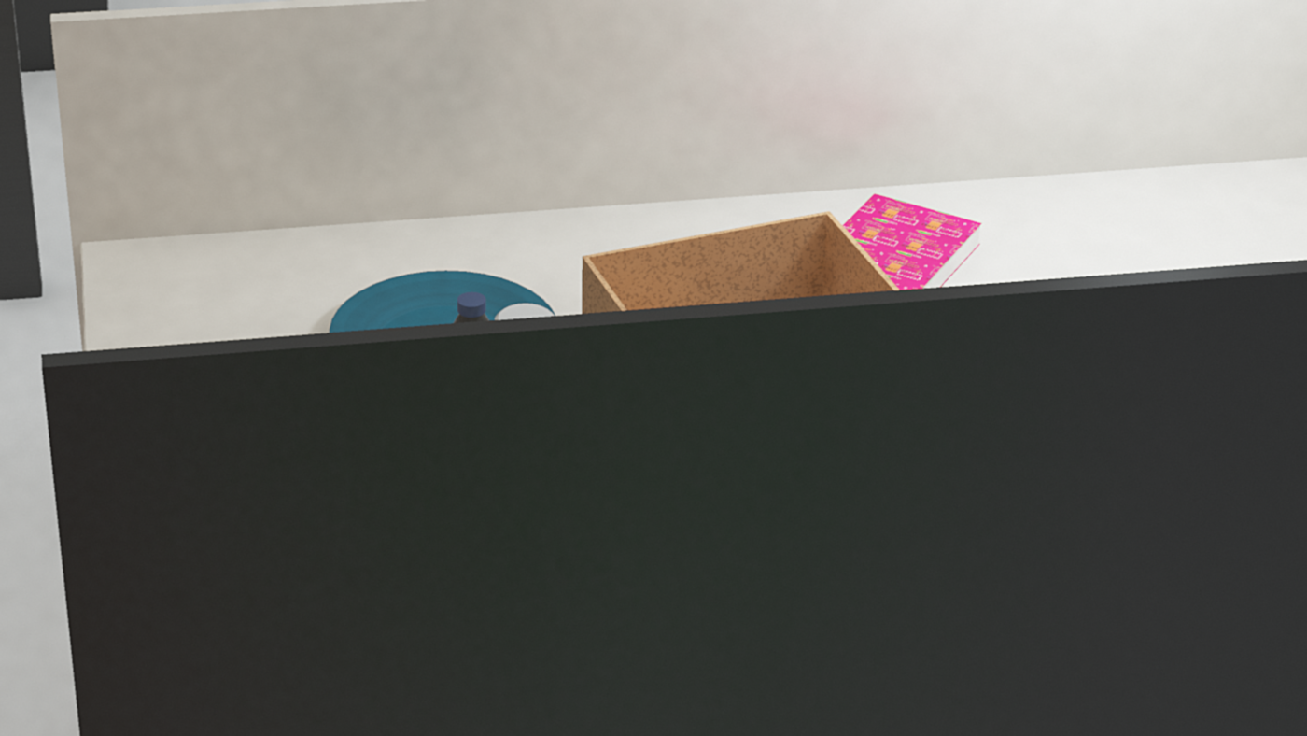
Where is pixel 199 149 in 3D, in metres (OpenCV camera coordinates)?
(-0.531, -0.255, 3.586)

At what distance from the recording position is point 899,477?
2.644 m

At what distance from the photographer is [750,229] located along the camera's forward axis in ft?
11.306

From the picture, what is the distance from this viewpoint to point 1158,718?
2846 millimetres

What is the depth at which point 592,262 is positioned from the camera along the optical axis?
337.3 cm

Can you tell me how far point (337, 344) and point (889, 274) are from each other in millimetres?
1195

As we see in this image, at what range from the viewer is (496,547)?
2.609 m

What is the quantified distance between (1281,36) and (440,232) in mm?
1058

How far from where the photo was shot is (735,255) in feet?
11.342

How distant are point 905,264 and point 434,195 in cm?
57.2

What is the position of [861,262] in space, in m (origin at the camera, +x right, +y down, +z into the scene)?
(0.231, -0.117, 3.409)

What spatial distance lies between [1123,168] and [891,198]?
331 mm

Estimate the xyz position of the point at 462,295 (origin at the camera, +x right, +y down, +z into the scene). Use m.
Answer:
(-0.201, -0.076, 3.229)

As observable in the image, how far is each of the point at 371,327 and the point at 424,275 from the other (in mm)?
113

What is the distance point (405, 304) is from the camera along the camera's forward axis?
3506 millimetres

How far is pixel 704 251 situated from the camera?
343.8 cm

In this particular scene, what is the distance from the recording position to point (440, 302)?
351.6 centimetres

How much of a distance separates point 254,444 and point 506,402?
20.9 centimetres
